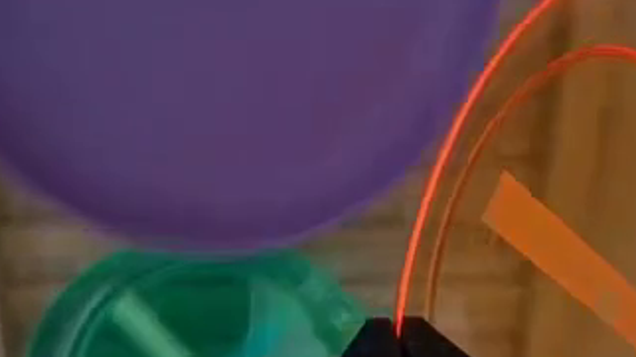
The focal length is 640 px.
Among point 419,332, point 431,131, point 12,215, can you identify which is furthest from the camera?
point 12,215

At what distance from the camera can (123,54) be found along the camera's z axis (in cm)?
23.5

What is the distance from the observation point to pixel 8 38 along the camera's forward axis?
8.93 inches

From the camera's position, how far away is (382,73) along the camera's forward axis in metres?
0.233

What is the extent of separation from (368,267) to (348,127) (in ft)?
0.229

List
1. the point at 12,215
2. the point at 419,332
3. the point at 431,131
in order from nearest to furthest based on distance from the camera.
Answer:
the point at 419,332
the point at 431,131
the point at 12,215

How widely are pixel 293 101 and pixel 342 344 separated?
4.34 inches

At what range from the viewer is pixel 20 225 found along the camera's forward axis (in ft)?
0.876

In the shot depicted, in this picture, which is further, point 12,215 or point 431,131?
point 12,215

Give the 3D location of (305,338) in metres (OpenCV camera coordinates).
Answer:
(-0.005, 0.071, 0.277)

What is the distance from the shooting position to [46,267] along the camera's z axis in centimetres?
27.1

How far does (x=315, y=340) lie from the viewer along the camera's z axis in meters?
0.277

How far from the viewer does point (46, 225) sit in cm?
26.8

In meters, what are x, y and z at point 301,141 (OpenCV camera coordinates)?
(-0.006, -0.013, 0.235)

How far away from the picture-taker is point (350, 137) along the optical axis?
232mm

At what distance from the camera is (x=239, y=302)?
0.274 m

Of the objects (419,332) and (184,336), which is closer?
(419,332)

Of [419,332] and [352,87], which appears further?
[352,87]

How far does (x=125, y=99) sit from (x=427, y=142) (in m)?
0.109

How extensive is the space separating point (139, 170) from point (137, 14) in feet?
0.180

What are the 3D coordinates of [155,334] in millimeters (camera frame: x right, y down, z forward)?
(-70, 68, 274)

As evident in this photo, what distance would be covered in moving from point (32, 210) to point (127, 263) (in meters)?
0.043

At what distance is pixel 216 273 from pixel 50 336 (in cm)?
7.7
